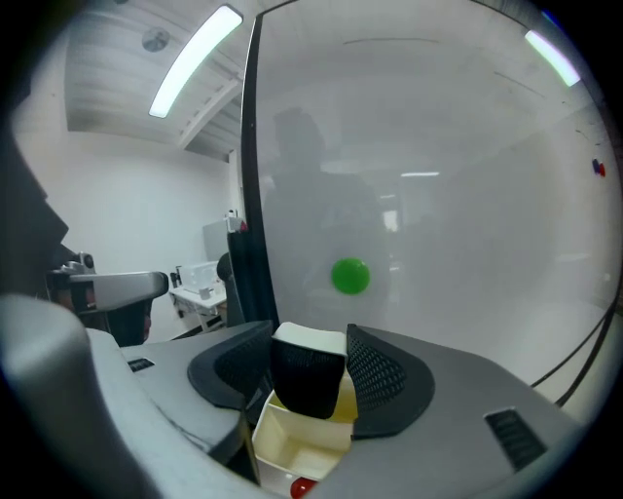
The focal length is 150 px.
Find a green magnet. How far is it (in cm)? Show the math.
Location: (348, 274)
Edges: (331, 275), (369, 275)
Size in pixels = 369 - 331 = 38 px
Actual size: about 3.0 cm
Distance from the camera = focal length * actual size / size in pixels = 150 * 3.0 / 38 = 11.8 cm
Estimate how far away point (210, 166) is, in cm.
214.1
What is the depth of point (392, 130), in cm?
9.3
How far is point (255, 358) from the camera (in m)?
0.068
